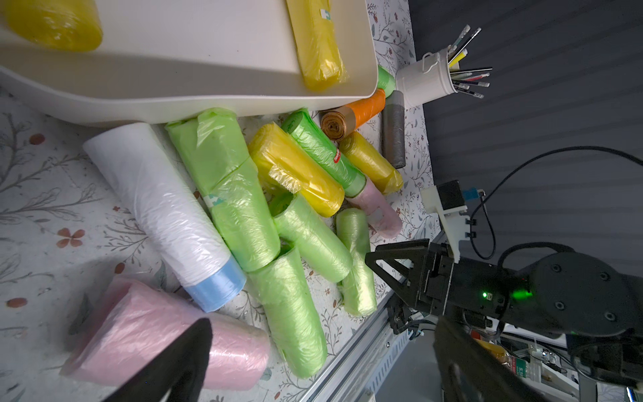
1. If the yellow roll @ column 289, row 169 were exchanged with the white roll @ column 128, row 155, would the yellow roll @ column 289, row 169 have to travel rightward in the camera's view?
no
2. In a depth image where larger numbers mean farther from the camera, which would have the smaller value, the yellow roll @ column 289, row 169 or the pink roll @ column 385, row 221?
the yellow roll
3. A vertical line sweeps across the photo from right to left. Which does it reach last, the whole grey roll @ column 394, row 151 or the white roll @ column 128, row 155?
the white roll
4. If an editor dragged the two together until they overlapped, respecting occlusion by depth, which of the yellow roll @ column 289, row 169 or the pink roll @ column 385, row 221 would get covered?
the pink roll
5. Is this statement false or true: the whole grey roll @ column 394, row 151 is not to the right of the yellow roll @ column 289, row 169?
false
6. If the photo were rotated 90 degrees clockwise, which would be further right: the pink roll @ column 385, row 221 or the white roll @ column 128, row 155?
the white roll
